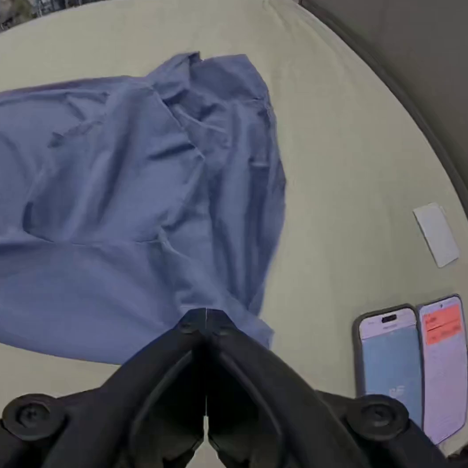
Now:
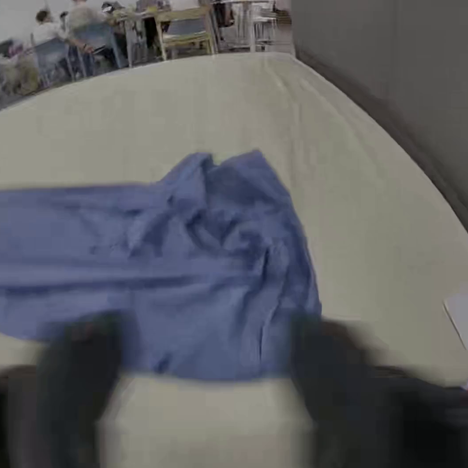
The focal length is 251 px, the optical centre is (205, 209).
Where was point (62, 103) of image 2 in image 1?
[57, 23]
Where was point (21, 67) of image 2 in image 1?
[16, 0]
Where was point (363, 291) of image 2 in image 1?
[333, 183]
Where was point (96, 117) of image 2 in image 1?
[90, 32]
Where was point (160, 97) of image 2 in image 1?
[156, 17]
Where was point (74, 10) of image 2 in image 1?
out of view
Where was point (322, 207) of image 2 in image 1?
[300, 110]
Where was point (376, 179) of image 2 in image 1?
[357, 102]
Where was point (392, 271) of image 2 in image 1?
[365, 174]
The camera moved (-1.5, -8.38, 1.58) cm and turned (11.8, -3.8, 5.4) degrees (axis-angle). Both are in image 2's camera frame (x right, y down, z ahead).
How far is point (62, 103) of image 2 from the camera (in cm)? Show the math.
Match in image 1: (57, 23)
Lens distortion: too large to triangulate
Depth by eye ≈ 80.8 cm
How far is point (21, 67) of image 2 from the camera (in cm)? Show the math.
Match in image 1: (16, 0)
Lens distortion: too large to triangulate
Depth by eye ≈ 292.9 cm
